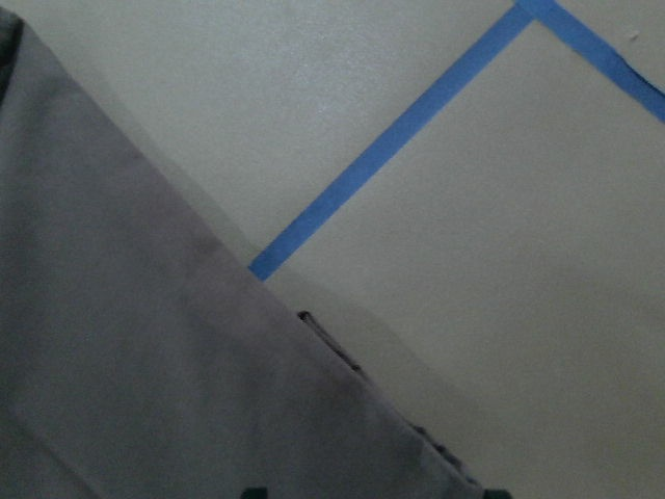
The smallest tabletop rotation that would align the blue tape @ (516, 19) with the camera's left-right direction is 43 deg.
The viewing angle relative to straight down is 14 deg.
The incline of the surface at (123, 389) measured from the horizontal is 6 deg.
